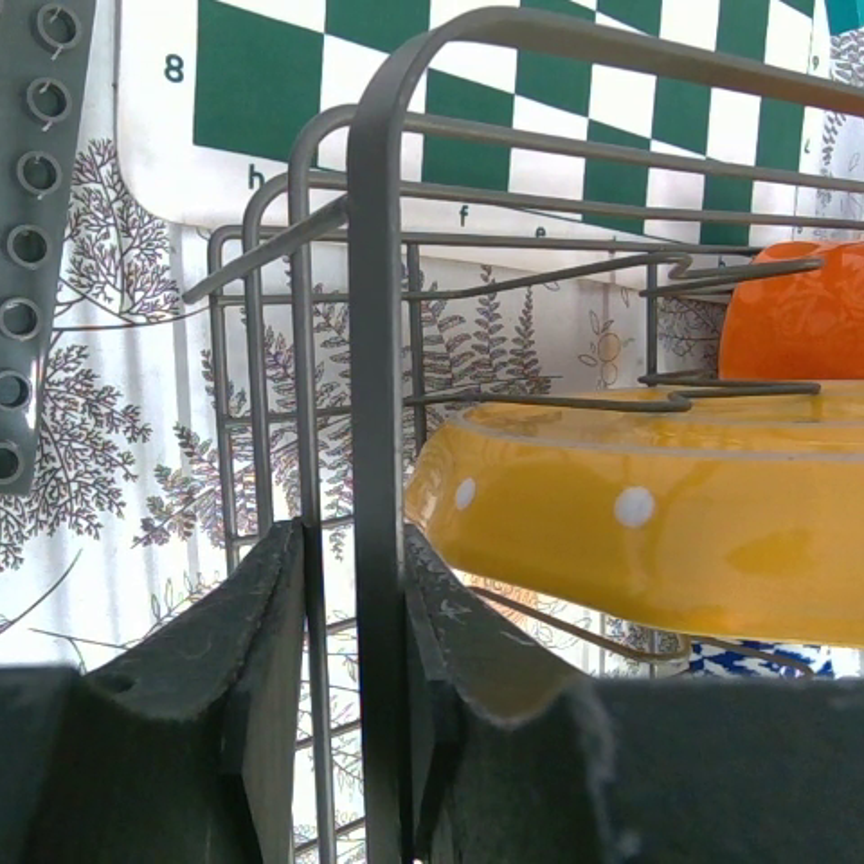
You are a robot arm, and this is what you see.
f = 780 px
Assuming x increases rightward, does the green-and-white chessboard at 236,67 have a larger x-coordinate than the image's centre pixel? no
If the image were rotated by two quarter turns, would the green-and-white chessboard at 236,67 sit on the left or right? right
